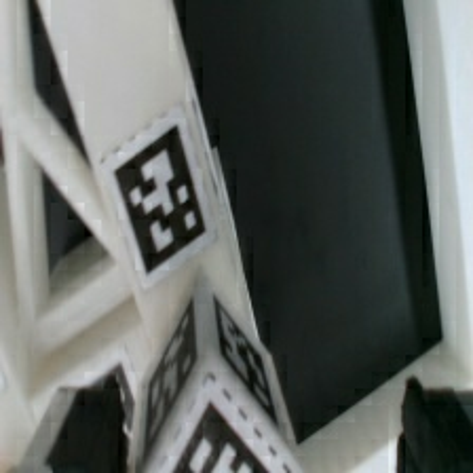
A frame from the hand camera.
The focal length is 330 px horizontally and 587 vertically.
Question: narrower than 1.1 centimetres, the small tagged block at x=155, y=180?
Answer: Nope.

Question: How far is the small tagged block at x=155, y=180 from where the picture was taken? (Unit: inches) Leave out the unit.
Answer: 4.0

